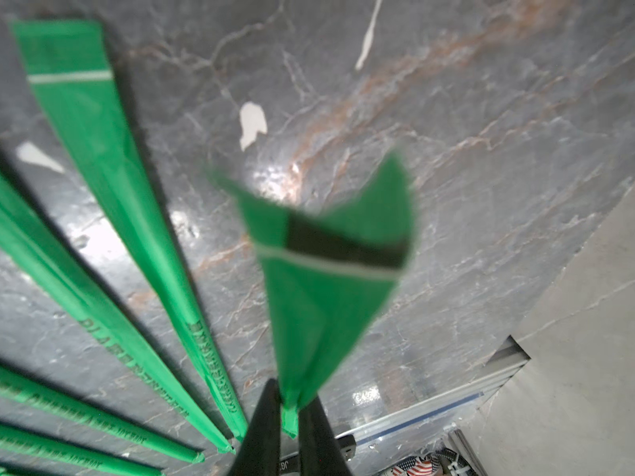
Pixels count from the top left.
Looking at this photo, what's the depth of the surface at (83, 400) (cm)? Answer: 11.2 centimeters.
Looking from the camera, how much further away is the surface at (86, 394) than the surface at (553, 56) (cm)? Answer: 2.1 centimeters.
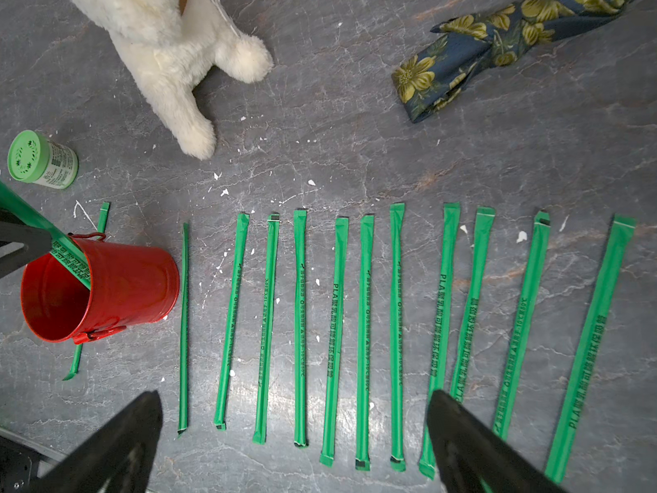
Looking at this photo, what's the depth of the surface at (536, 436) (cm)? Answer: 26.0 centimeters.
